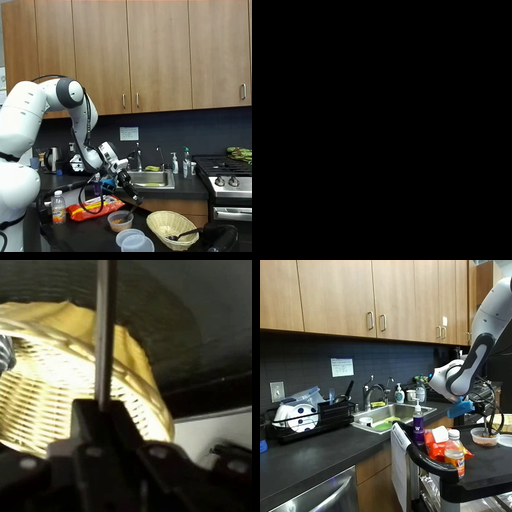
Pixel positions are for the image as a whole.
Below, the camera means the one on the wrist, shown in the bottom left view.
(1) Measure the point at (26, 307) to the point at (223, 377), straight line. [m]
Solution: 0.120 meters
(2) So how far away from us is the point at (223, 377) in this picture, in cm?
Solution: 28.4 centimeters
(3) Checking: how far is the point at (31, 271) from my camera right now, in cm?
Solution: 27.6 centimeters
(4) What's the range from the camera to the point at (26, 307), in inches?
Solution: 10.5 inches
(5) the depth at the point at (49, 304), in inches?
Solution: 10.9 inches
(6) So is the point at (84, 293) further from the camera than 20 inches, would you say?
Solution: No
